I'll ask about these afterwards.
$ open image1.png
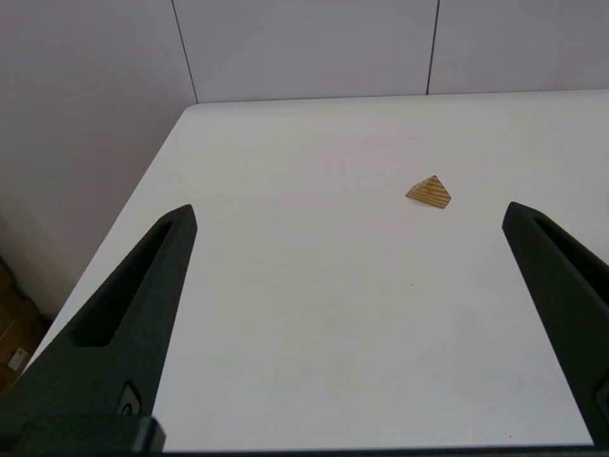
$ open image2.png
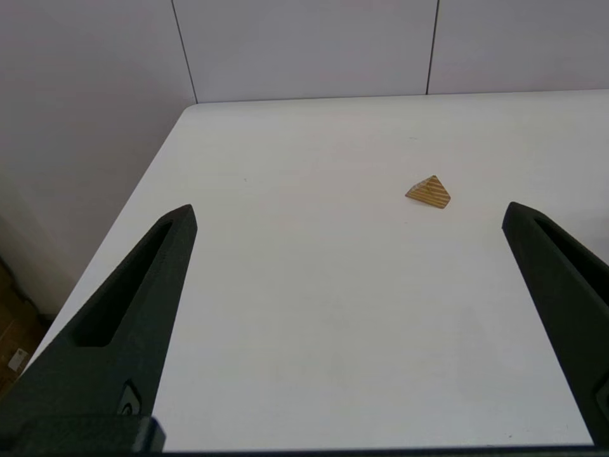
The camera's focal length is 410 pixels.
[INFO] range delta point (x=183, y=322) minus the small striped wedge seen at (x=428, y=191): -11 centimetres
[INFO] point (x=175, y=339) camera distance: 35 centimetres
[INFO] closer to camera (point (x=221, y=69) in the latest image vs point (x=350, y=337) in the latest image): Point (x=350, y=337) in the latest image
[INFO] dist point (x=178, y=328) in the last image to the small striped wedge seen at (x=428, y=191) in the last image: 31 centimetres
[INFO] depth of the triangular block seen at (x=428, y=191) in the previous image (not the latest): 47 centimetres
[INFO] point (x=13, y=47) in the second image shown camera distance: 69 centimetres
